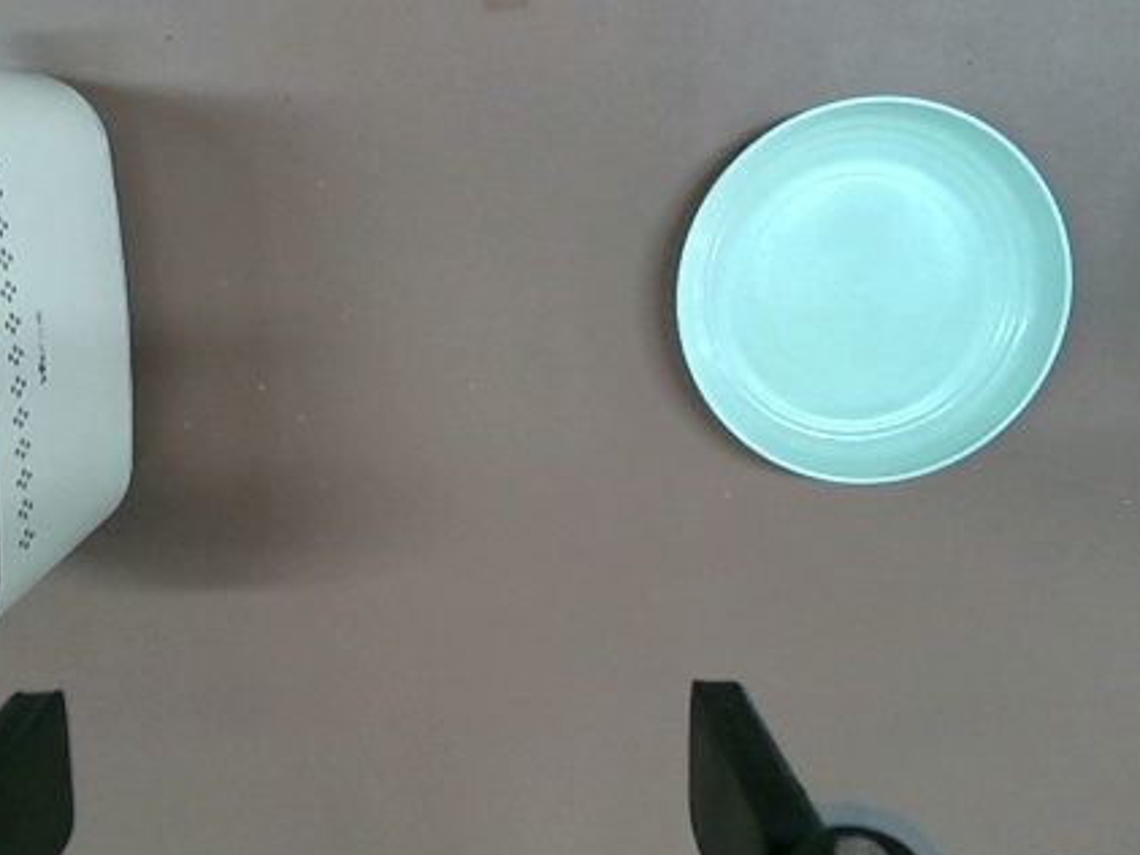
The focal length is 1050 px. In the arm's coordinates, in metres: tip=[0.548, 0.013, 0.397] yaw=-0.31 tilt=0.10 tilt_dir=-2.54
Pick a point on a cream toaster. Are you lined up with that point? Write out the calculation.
Cream toaster: pixel (44, 334)
Spot straight below the gripper: (477, 307)
Offset right in the picture ≈ -0.184 m
Offset up in the picture ≈ 0.009 m (measured in the arm's xy plane; from this camera angle, the point appears below the landing spot)
Picture right, in the arm's axes = (cos(yaw), sin(yaw)) = (cos(-0.31), sin(-0.31)) = (0.952, -0.305)
Picture up, in the arm's axes = (-sin(yaw), cos(yaw)) = (0.305, 0.952)
Move = offset right × picture right + offset up × picture up = -0.184 × (0.952, -0.305) + 0.009 × (0.305, 0.952) = (-0.172, 0.065) m
New position = tip + move = (0.548, 0.013) + (-0.172, 0.065) = (0.376, 0.078) m
Distance to move = √((-0.172)² + 0.065²) = 0.184 m
Lined up (within 0.02 m)? 0.184 ≥ 0.02, so no
